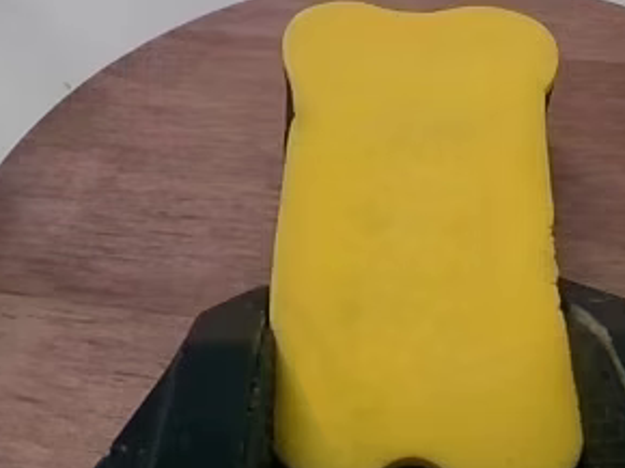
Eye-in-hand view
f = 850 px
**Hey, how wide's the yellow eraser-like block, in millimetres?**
Around 30mm, I'd say.

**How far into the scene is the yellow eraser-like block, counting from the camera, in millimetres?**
Close to 85mm.

